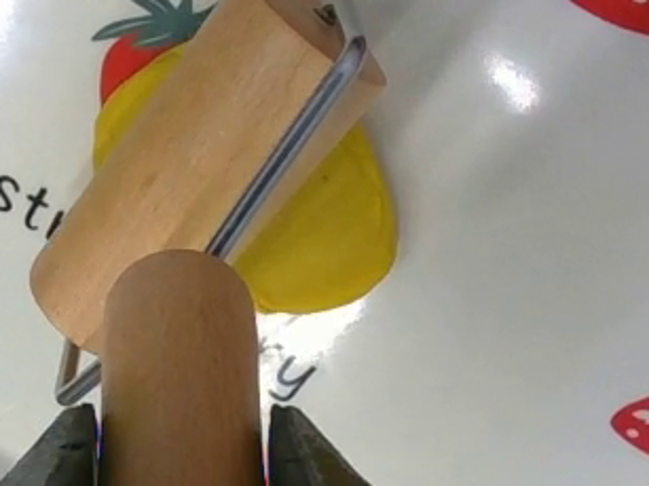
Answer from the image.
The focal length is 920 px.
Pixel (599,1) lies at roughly 0.224 m from the camera.
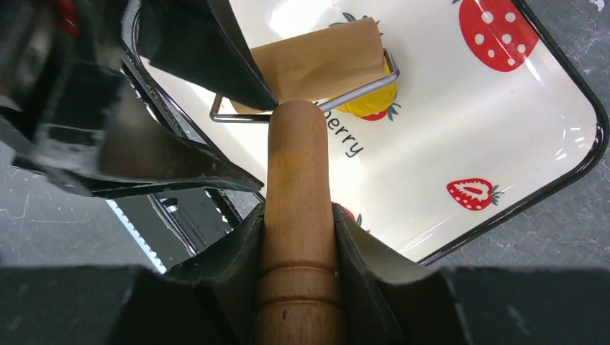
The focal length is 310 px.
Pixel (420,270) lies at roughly 0.072 m from the camera.
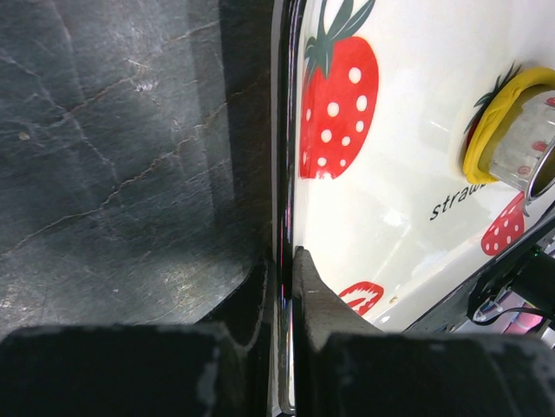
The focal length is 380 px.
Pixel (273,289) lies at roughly 0.101 m from the camera.
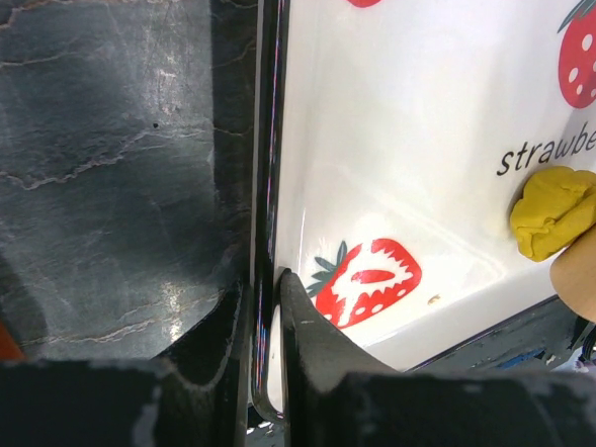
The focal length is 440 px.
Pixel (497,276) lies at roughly 0.249 m from the camera.
